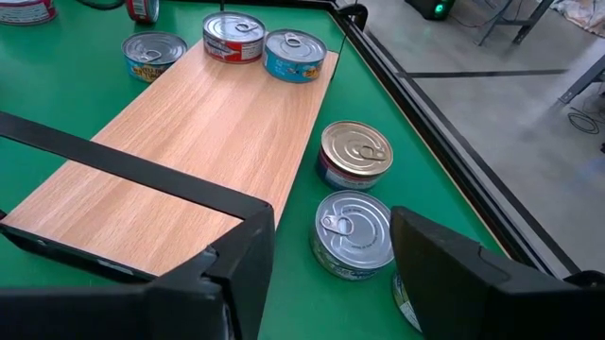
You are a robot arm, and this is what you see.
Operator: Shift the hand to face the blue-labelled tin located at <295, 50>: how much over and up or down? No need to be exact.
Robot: 17 millimetres left, 62 millimetres up.
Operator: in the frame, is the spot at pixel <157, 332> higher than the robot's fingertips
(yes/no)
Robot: No.
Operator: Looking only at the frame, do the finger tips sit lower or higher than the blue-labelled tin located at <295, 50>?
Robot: Lower.
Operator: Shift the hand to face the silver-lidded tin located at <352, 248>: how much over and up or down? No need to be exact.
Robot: 38 millimetres right, 114 millimetres down.
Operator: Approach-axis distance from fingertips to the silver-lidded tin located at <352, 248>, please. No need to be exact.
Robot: About 150 millimetres.
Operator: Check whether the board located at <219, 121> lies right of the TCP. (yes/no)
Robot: No.
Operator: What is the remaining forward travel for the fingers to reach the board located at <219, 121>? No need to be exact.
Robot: About 243 millimetres.
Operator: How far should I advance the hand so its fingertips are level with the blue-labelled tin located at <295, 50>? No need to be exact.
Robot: About 346 millimetres.
